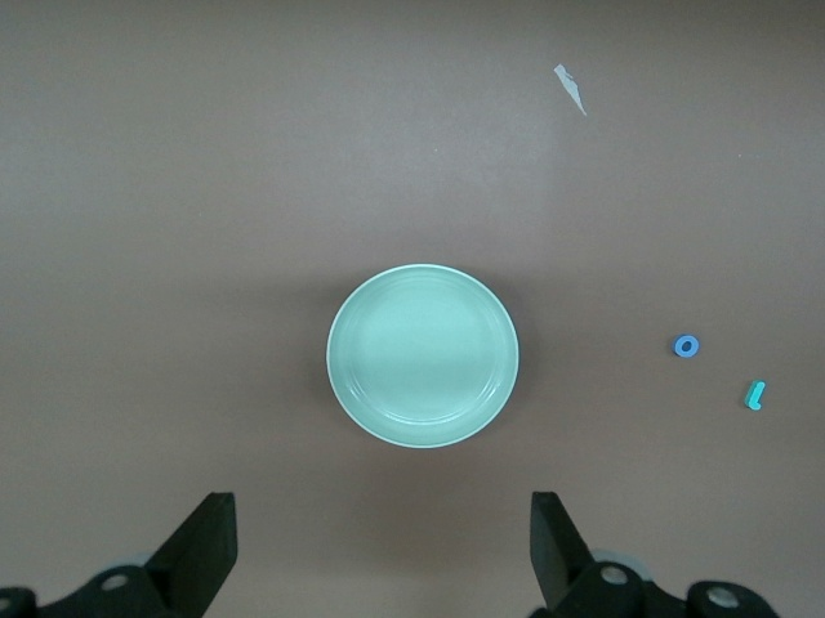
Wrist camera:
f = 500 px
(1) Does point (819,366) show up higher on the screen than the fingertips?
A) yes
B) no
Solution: A
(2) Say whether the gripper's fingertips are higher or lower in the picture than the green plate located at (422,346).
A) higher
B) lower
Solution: B
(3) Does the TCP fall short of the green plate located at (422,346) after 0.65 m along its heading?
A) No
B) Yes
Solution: A
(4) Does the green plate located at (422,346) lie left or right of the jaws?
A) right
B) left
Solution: A
